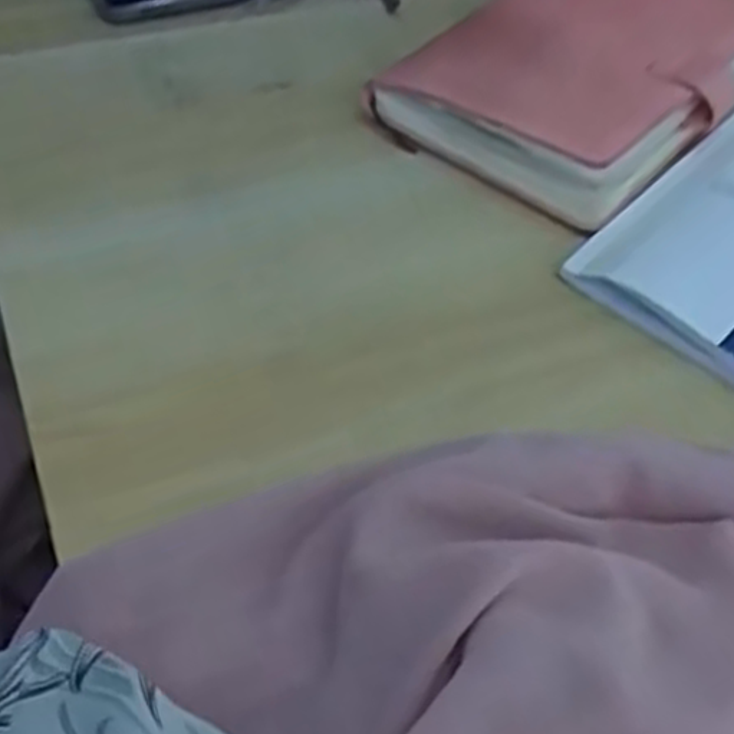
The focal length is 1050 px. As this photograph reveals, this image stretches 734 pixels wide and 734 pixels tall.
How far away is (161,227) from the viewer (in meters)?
0.505

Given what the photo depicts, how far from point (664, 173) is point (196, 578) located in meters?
0.334

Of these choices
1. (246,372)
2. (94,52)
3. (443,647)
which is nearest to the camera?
(443,647)

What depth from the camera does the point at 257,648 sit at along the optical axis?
13.80 inches

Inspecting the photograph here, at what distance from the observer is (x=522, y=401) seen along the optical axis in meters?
0.476

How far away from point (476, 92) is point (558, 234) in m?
0.085

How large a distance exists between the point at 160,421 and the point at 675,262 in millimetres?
246

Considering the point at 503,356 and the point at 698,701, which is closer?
the point at 698,701

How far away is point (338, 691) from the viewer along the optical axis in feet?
1.078

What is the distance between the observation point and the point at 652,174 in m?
0.548

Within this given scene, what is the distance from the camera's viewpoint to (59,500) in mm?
403

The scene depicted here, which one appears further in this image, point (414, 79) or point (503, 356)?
point (414, 79)

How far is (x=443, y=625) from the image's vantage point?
1.063ft

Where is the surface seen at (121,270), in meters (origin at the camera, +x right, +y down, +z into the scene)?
(-0.115, -0.045, 0.486)

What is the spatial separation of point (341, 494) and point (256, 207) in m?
0.188

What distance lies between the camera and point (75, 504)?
40.0 cm

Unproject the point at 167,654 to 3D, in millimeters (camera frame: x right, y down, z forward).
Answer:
(-67, 96, 351)

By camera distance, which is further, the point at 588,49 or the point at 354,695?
the point at 588,49

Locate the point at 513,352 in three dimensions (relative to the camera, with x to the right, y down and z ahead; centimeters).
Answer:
(6.8, -0.7, 48.8)

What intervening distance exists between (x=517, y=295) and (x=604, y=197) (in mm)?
70

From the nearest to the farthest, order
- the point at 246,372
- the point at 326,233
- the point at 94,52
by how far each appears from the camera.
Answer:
1. the point at 246,372
2. the point at 326,233
3. the point at 94,52

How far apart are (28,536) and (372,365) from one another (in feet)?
0.692

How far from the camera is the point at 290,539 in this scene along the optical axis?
37.4 centimetres
